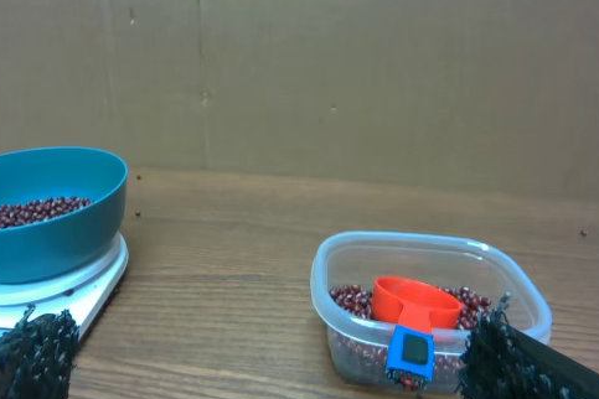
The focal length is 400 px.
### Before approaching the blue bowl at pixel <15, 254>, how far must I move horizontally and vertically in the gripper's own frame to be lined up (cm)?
left by 19.3 cm, then down by 9.5 cm

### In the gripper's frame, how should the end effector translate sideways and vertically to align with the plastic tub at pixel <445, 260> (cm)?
right by 14.3 cm, then down by 12.6 cm

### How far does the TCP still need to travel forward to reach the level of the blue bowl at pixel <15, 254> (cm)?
17.4 cm

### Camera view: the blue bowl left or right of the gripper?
left

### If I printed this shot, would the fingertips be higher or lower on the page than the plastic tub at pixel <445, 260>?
lower

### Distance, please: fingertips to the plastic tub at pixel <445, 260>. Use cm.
28.6 cm

